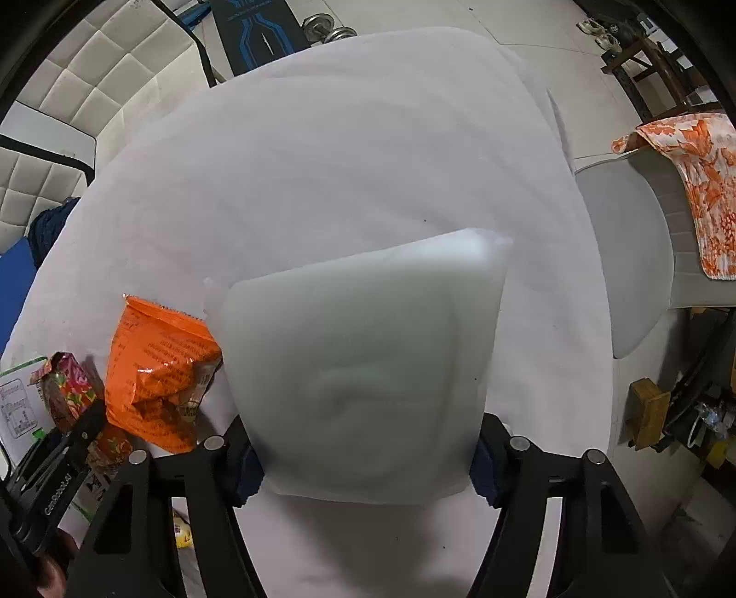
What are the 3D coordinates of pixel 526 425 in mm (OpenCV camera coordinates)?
(81, 58, 117)

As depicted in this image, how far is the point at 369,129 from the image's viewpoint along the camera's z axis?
3.92 inches

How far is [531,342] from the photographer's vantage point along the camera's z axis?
110mm

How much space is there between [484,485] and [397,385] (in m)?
0.043

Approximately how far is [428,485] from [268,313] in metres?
0.079

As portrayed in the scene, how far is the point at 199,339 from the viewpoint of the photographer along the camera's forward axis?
113 millimetres

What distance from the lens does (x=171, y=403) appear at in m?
0.105

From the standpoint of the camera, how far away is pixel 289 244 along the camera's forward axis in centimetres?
10.7

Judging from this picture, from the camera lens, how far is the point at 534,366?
11.2 cm

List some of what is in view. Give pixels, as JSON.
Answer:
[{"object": "orange patterned cloth", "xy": [695, 179]}, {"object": "grey chair", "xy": [634, 257]}]

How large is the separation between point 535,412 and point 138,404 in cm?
18.9

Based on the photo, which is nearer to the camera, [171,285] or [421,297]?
[421,297]

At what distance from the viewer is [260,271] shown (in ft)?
0.358

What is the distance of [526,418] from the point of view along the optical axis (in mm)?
116

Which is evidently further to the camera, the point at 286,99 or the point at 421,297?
the point at 286,99

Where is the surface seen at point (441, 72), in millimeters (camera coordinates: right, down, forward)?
(35, -111, 94)

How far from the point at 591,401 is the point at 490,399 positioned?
0.233ft

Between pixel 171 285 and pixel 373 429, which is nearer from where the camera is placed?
pixel 373 429
